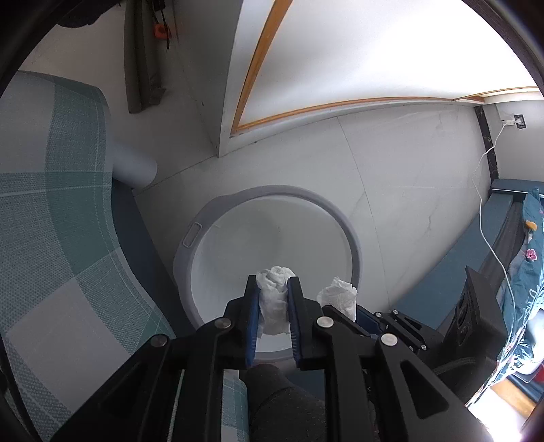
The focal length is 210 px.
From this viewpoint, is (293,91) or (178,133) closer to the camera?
(293,91)

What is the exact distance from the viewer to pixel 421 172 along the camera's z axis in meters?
0.51

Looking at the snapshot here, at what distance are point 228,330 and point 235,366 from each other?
0.01m

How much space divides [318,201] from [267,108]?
5.00 inches

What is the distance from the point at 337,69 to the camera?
0.480 feet

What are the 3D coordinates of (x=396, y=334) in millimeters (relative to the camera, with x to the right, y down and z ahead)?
(113, 92, 149)

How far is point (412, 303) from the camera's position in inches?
20.38

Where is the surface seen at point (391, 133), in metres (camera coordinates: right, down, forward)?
(0.325, -0.267, 0.456)

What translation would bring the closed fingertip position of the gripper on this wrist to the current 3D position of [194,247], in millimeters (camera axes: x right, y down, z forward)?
(-56, -23, 16)

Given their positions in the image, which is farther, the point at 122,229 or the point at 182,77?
the point at 182,77

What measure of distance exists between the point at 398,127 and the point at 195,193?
1.837ft

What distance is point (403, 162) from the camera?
47.9 centimetres

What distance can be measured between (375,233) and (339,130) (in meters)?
0.26

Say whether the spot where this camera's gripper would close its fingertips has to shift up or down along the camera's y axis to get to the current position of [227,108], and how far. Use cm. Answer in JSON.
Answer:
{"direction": "up", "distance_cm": 14.3}

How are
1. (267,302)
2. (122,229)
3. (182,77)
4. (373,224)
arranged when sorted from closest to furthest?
1. (267,302)
2. (122,229)
3. (182,77)
4. (373,224)

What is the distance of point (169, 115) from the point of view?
12.33 inches

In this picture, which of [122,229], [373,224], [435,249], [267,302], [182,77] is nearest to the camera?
[267,302]

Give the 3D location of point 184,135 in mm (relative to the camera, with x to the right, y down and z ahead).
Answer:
(-158, -175, 330)

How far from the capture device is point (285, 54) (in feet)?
0.34

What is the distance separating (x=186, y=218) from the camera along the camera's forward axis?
35.4 cm

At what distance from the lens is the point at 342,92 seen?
0.23 m

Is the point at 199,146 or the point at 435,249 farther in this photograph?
the point at 435,249

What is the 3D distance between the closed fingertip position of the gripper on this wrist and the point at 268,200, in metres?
0.07

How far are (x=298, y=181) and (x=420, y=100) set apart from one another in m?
0.45

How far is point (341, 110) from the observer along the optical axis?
1.085 feet

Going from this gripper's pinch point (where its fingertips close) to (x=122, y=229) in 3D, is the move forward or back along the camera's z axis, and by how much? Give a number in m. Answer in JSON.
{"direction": "forward", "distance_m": 0.071}

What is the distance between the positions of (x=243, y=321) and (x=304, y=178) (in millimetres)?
362
